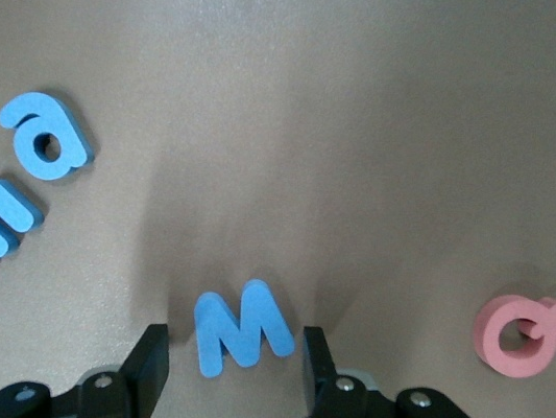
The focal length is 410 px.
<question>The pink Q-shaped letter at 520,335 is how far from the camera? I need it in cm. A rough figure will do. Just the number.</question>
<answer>18</answer>
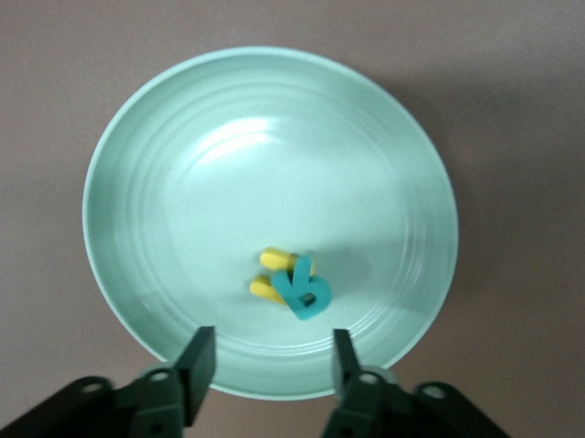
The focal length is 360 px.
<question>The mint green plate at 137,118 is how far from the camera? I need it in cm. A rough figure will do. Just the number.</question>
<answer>18</answer>
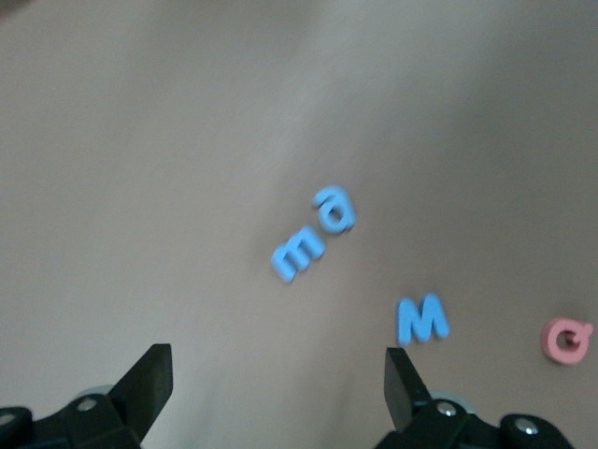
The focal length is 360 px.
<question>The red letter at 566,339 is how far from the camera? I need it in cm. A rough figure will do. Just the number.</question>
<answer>28</answer>
